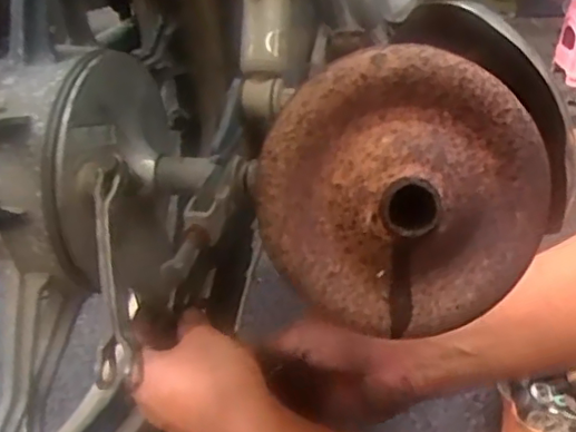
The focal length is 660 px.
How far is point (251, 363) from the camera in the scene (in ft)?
1.254

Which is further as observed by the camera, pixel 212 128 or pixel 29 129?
pixel 212 128

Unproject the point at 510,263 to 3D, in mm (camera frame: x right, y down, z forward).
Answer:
(79, 17, 231)

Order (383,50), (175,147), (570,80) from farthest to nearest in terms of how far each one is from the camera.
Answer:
(570,80) → (175,147) → (383,50)

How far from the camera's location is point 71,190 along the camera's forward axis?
35.8 centimetres

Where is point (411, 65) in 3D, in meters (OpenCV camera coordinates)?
(0.041, -0.050, 0.217)

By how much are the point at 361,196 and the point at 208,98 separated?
397mm

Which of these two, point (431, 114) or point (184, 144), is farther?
point (184, 144)

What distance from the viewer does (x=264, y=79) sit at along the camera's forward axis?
1.328ft

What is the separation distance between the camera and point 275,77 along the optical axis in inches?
16.02

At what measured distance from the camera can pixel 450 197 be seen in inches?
8.80

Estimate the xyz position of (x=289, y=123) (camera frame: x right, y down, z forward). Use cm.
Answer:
(0.0, -3.2, 22.4)

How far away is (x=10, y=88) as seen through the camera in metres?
0.366

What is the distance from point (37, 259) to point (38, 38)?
0.123 metres

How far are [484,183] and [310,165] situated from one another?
61 millimetres

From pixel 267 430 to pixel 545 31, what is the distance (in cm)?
242.1

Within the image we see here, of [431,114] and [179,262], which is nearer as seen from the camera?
[431,114]

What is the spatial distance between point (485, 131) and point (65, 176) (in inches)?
8.93

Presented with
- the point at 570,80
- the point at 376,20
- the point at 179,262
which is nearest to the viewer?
the point at 179,262

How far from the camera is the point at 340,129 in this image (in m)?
0.225

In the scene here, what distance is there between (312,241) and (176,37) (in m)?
0.362

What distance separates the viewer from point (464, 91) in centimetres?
21.9

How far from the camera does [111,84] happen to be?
38.7 centimetres
